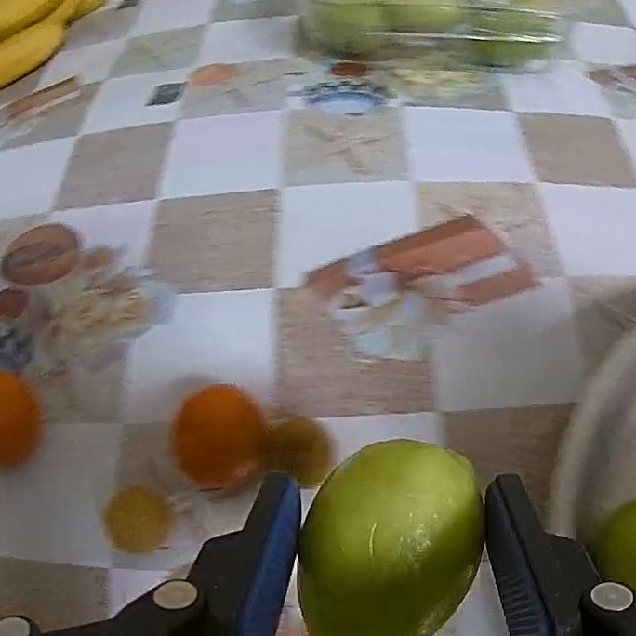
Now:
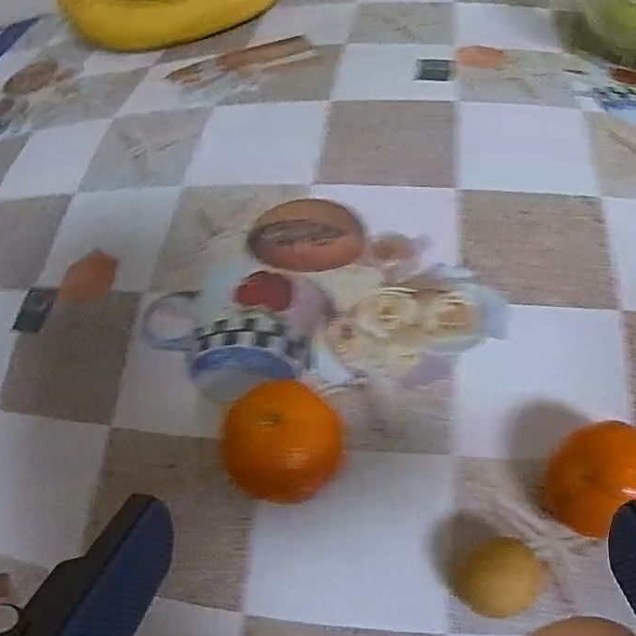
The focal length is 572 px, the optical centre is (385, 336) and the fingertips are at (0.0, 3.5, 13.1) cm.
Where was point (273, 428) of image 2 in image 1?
out of view
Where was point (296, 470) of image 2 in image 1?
out of view
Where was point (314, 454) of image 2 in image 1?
[4, 424]
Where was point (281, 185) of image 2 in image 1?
[29, 216]
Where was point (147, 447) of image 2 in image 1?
out of view
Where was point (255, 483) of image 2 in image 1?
out of view
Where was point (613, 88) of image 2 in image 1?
[326, 83]
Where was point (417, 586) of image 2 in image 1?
[91, 529]
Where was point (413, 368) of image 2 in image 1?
[98, 355]
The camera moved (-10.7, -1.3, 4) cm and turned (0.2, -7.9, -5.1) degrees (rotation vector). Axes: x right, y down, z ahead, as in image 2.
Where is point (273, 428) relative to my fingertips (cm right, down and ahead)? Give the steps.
In image 1: out of view, so can't triangulate
Depth ~ 16.9 cm
Right of the camera = (x - centre x) * depth / focal length = (273 - 385) * 16.9 / 572 = -3.3 cm
Down from the camera = (y - centre y) * depth / focal length = (428 - 336) * 16.9 / 572 = 2.7 cm
From the fingertips = (right, down, depth) - fingertips = (-3.3, 2.7, 16.9) - (0.0, 3.5, 13.1) = (-3.3, -0.8, 3.8) cm
Between the fingers? no
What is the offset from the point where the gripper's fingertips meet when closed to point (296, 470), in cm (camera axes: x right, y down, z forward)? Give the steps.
In image 1: out of view, so can't triangulate
Depth ~ 16.8 cm
Right of the camera ~ -2.7 cm
Down from the camera ~ 4.1 cm
From the fingertips = (right, down, depth) - fingertips = (-2.7, 4.1, 16.8) - (0.0, 3.5, 13.1) = (-2.7, 0.6, 3.7) cm
Between the fingers? no
